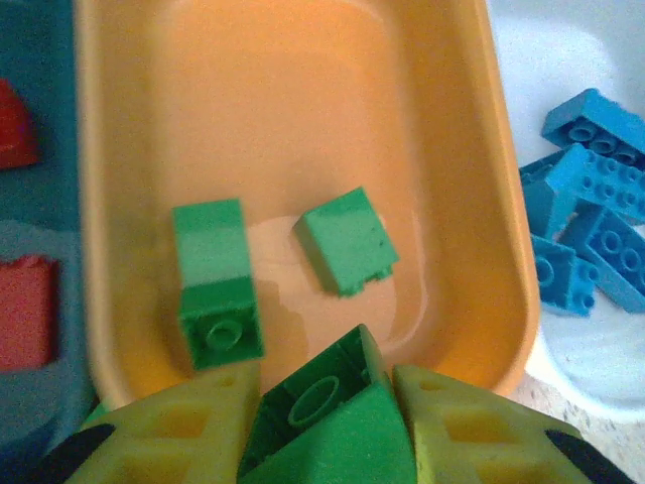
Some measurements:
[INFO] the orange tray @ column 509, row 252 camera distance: 16.3 centimetres.
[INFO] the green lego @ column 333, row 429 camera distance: 6.8 centimetres.
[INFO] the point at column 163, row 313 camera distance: 17.9 centimetres.
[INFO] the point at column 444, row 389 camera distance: 7.7 centimetres.
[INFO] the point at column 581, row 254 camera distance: 22.5 centimetres.
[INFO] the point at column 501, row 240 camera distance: 16.7 centimetres.
